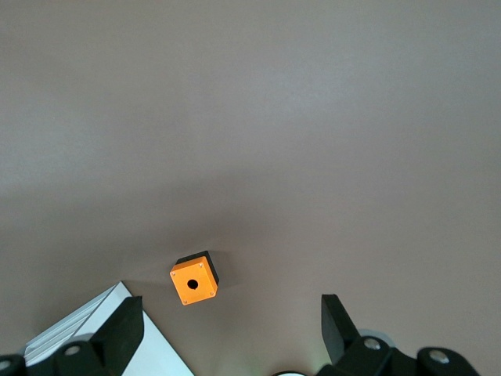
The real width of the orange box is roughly 3.4 inches.
